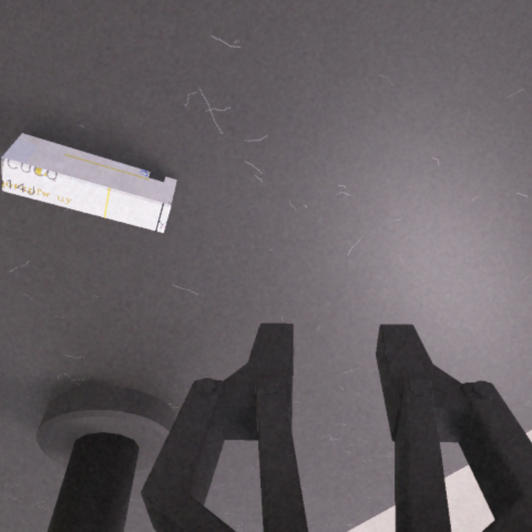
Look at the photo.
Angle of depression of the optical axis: 48°
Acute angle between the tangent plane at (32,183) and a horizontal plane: 0°
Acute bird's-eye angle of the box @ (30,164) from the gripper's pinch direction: 23°
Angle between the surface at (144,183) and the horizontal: 90°
